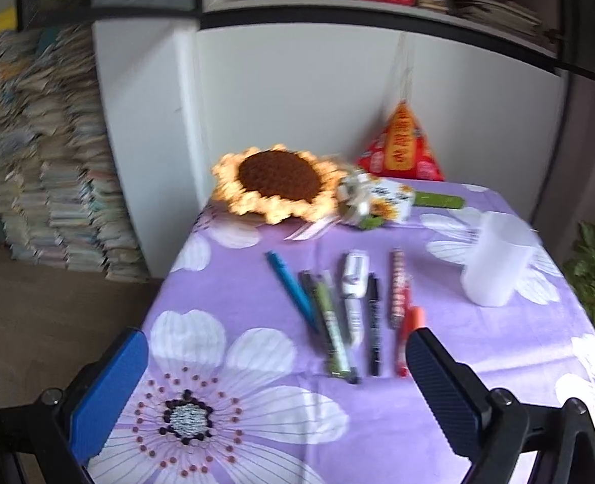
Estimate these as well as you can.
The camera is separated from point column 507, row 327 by 29.3 cm.
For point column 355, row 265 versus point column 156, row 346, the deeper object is point column 355, row 265.
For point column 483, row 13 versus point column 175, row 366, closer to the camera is point column 175, row 366.
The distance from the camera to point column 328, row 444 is 20.7 cm.
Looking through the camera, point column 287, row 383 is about 25.3 cm away.
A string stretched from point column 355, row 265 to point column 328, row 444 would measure 21.1 cm.
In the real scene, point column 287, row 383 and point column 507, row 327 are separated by 26.1 cm, point to point.
